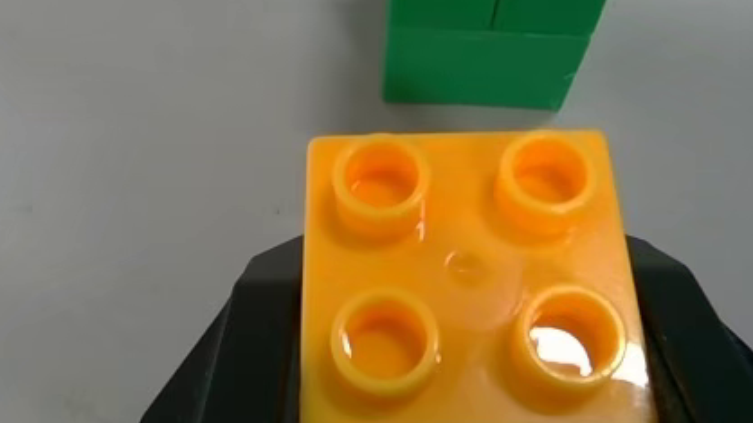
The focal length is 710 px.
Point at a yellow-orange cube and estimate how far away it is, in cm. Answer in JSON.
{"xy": [472, 332], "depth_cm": 7.0}
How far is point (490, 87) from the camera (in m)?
0.123
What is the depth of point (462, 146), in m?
0.081
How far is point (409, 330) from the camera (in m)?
0.070
